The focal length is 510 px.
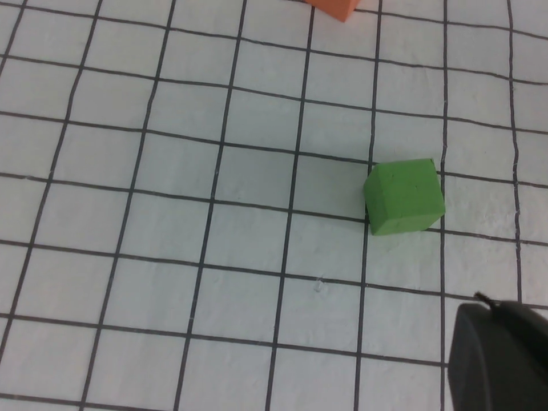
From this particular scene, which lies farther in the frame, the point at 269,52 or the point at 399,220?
the point at 269,52

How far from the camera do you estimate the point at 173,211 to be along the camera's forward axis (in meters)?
0.31

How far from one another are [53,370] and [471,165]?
0.28 metres

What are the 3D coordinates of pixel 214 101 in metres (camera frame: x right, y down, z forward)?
(-0.039, -0.068, 0.337)

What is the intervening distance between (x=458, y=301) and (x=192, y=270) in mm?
158

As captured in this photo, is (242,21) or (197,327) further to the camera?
(242,21)

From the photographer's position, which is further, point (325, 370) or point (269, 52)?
point (269, 52)

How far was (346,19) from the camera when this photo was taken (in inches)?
14.54

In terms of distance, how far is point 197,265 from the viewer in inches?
11.75

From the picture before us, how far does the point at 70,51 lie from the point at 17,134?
6.6 centimetres

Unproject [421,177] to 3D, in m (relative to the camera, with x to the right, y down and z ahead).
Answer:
(0.084, -0.016, 0.290)

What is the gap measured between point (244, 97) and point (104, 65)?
92mm

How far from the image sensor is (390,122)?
34.3 centimetres

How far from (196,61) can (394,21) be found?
5.74 inches

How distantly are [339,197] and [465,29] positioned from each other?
167mm

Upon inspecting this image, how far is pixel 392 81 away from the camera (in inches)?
13.98

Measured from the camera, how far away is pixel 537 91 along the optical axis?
0.36 m

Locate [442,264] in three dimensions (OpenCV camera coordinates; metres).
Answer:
(0.103, 0.036, 0.311)

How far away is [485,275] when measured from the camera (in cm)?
31.0

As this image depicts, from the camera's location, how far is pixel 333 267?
304 millimetres

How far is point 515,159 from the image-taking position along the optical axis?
342mm
